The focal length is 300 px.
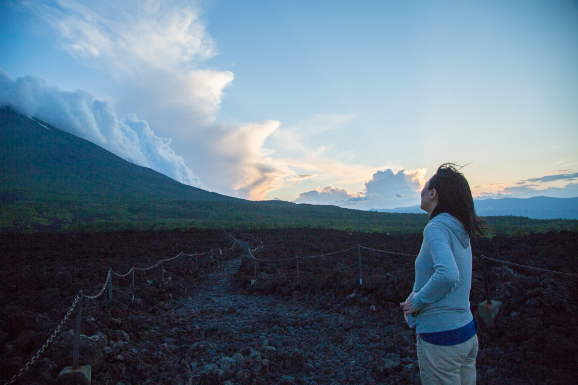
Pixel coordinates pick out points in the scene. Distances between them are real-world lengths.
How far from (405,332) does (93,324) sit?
501 cm

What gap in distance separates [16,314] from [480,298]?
764cm

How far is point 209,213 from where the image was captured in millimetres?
57844

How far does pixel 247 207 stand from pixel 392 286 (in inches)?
2710

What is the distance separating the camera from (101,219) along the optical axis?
132 feet

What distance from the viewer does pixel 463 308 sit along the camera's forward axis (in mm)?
1805

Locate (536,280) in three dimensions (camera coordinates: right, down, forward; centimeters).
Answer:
(452, 160, 557)

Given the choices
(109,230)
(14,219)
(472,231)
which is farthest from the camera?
(14,219)

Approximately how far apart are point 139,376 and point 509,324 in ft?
18.0

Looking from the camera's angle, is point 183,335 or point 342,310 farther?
point 342,310

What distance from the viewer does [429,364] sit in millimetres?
1812

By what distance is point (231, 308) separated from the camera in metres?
7.08

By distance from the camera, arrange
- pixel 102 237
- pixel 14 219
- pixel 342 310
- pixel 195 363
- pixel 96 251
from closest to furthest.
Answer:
pixel 195 363, pixel 342 310, pixel 96 251, pixel 102 237, pixel 14 219

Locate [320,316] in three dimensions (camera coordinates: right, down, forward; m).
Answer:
(0.64, 2.52, 6.18)

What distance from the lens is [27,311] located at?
477 cm

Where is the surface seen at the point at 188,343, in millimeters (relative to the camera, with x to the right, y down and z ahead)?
(-1735, 2595, 5238)

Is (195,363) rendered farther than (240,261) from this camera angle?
No

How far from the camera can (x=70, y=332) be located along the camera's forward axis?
13.9ft

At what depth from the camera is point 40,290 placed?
22.3 ft

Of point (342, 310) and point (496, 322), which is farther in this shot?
point (342, 310)

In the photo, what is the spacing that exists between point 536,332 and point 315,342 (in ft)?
10.6

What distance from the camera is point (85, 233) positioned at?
78.8 ft

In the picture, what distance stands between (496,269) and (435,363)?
6571mm
